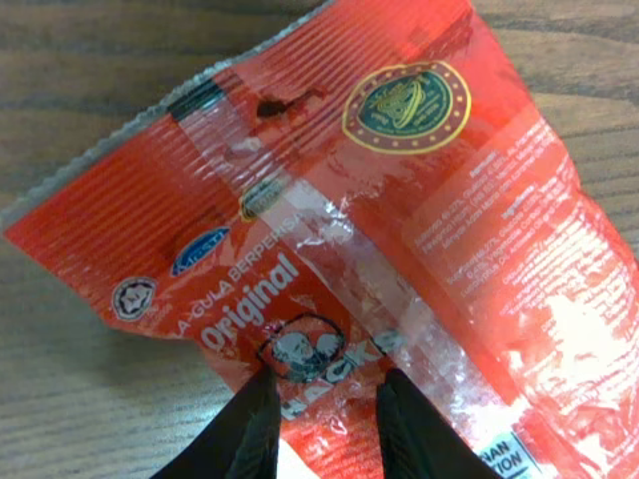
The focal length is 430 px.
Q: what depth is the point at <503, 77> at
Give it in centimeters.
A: It's 9.5 centimeters away.
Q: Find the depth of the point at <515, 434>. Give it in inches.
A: Close to 3.7 inches.
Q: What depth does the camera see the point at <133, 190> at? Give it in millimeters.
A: Its depth is about 91 millimeters.
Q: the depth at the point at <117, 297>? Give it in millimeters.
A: Maybe 91 millimeters.
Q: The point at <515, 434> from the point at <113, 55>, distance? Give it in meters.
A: I get 0.131 meters.
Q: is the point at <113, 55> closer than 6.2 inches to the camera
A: yes
